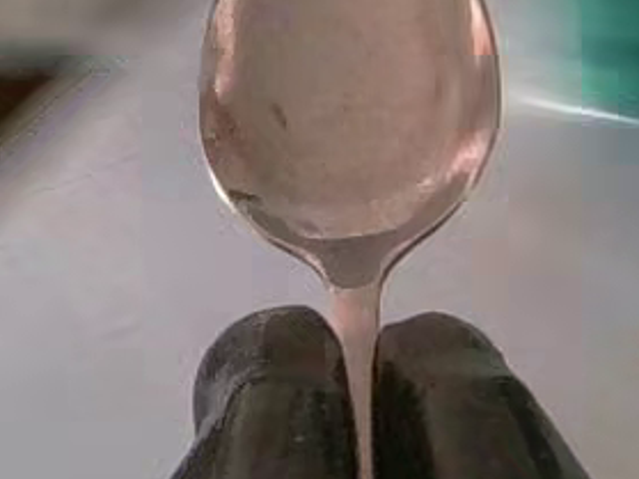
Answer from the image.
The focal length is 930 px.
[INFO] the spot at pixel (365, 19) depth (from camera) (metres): 0.126
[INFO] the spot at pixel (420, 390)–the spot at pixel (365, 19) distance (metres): 0.064
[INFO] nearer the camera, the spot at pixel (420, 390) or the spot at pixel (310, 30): spot at pixel (420, 390)
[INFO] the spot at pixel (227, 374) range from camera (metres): 0.089
